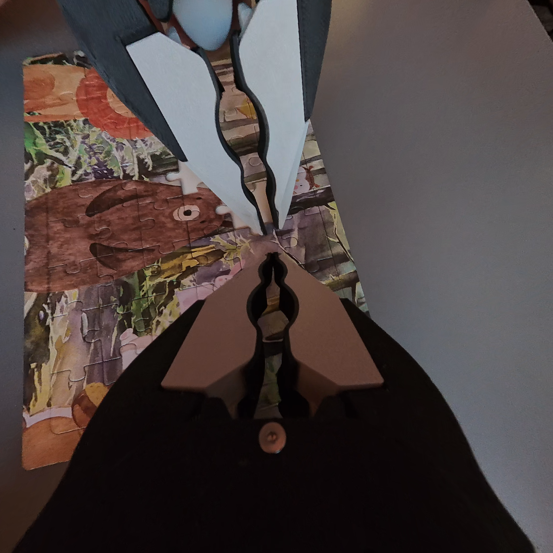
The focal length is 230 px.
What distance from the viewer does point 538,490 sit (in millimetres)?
129

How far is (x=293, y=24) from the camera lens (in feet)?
0.289

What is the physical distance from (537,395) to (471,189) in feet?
0.462

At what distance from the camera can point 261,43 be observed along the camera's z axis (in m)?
0.090

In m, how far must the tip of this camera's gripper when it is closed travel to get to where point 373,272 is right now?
0.068

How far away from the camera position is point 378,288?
155mm

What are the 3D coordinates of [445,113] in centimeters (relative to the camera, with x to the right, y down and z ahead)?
(13.5, -13.1, 18.6)

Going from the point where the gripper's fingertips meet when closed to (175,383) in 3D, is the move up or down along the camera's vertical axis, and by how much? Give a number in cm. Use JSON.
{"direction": "down", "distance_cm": 4.3}

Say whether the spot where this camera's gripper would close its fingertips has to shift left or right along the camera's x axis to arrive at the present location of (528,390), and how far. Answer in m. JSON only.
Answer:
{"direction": "right", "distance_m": 0.155}

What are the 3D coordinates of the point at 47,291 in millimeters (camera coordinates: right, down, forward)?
(-150, 10, 152)

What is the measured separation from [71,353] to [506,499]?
0.265 metres

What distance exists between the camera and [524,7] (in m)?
0.212

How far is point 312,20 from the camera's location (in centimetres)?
8.8

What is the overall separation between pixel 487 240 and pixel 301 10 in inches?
6.86

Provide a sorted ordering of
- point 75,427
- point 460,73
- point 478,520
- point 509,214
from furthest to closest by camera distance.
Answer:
1. point 460,73
2. point 509,214
3. point 75,427
4. point 478,520

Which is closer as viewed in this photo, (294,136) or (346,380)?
(346,380)

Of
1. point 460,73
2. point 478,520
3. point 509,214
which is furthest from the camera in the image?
point 460,73

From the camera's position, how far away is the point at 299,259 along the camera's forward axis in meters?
0.159

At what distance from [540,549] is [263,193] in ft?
0.850

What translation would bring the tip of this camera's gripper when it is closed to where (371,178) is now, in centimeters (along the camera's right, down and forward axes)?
(7.2, -6.0, 2.0)

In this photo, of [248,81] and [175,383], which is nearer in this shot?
[175,383]

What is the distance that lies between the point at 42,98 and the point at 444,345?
349 millimetres

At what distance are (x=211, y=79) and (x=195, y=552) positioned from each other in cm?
13.5

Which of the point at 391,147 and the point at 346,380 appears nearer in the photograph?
the point at 346,380

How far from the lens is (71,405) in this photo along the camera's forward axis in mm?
137

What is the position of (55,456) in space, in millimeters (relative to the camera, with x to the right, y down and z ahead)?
(-125, 102, 131)

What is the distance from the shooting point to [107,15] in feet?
0.250
